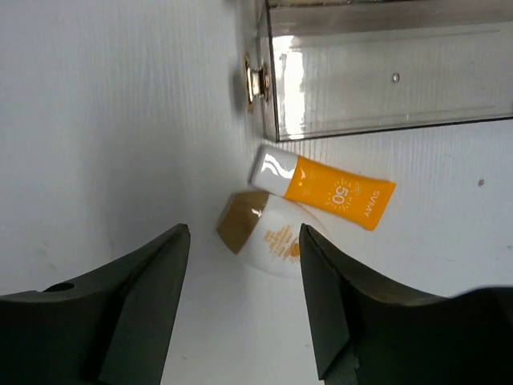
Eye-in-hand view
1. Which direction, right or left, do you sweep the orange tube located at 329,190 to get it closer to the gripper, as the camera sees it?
left
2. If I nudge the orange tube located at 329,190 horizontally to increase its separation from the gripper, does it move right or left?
right
